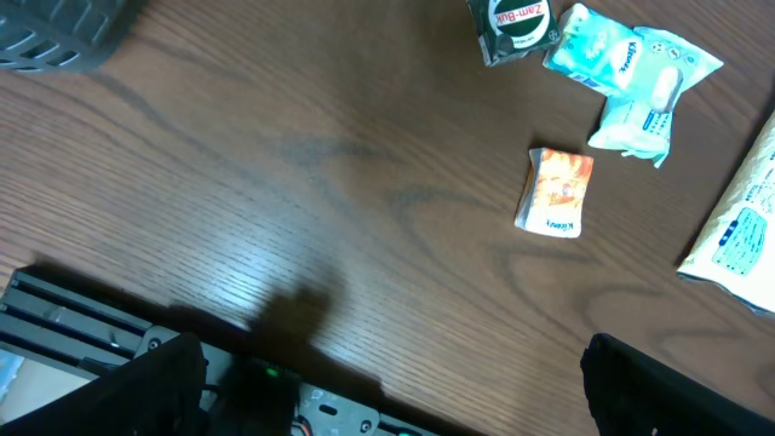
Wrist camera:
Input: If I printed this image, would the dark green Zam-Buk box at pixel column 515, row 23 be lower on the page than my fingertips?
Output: No.
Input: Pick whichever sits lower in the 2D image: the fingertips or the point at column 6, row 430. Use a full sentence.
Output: The point at column 6, row 430 is lower in the 2D image.
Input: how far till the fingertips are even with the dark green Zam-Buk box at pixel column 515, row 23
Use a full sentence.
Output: Projected onto the approach axis, the distance from the fingertips to the dark green Zam-Buk box comes to 29.6cm.
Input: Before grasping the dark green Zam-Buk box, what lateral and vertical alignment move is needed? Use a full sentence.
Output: Along its own axes, the gripper should go toward the dark green Zam-Buk box by 10.5cm to the right and 7.5cm up.
